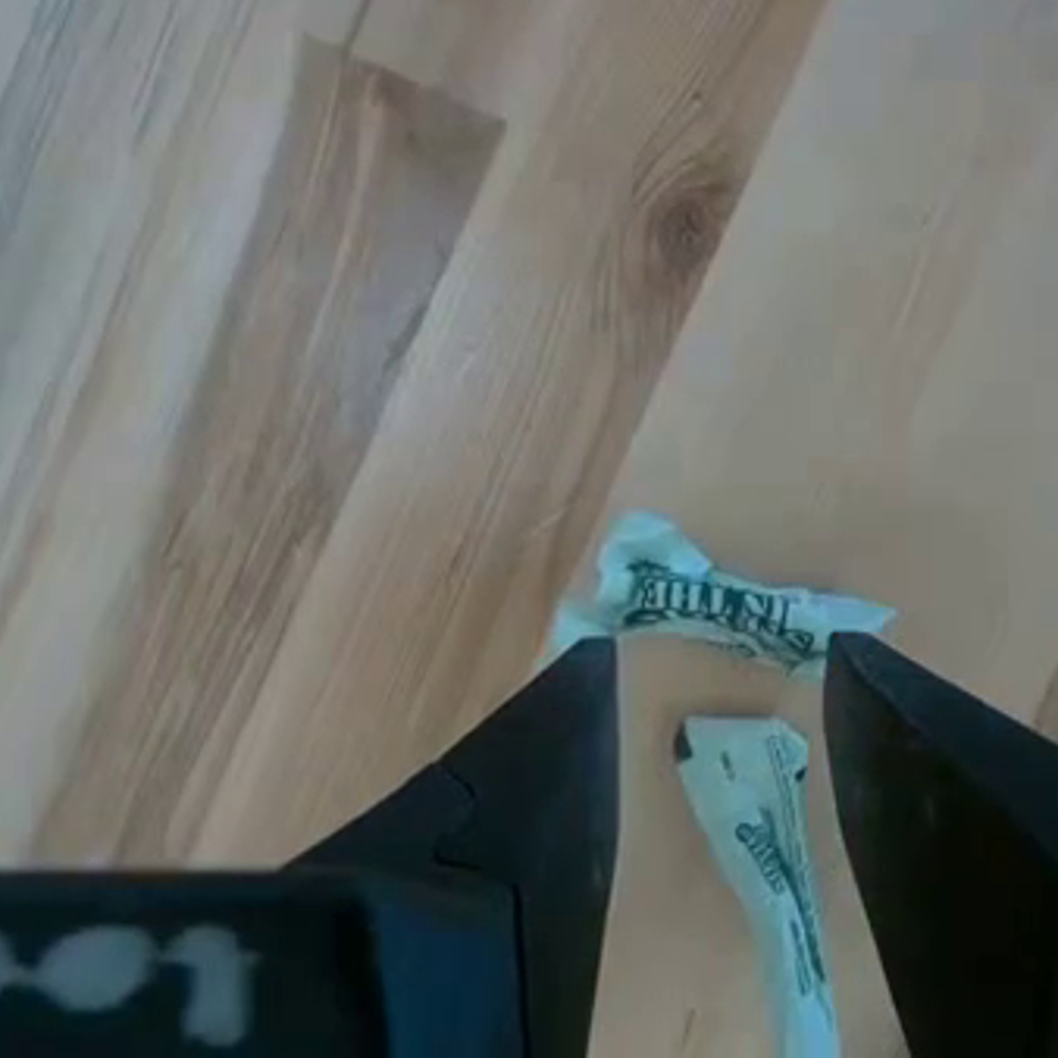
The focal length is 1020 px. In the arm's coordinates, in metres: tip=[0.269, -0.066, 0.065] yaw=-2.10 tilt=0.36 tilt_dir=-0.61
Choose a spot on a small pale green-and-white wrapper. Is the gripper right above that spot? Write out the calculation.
Small pale green-and-white wrapper: pixel (671, 593)
Where the gripper would land: (686, 618)
Gap right in the picture ~ -0.003 m
Gap up in the picture ~ 0.004 m
Picture right, in the arm's axes = (cos(yaw), sin(yaw)) = (cos(-2.10), sin(-2.10)) = (-0.505, -0.863)
Picture up, in the arm's axes = (-sin(yaw), cos(yaw)) = (0.863, -0.505)
Move = gap right * picture right + gap up * picture up = -0.003 * (-0.505, -0.863) + 0.004 * (0.863, -0.505) = (0.005, 0.001) m
New position = tip + move = (0.269, -0.066) + (0.005, 0.001) = (0.274, -0.065) m
Length of the move = sqrt(0.005**2 + 0.001**2) = 0.005 m
Lined up (within 0.02 m)? 0.005 < 0.02, so yes
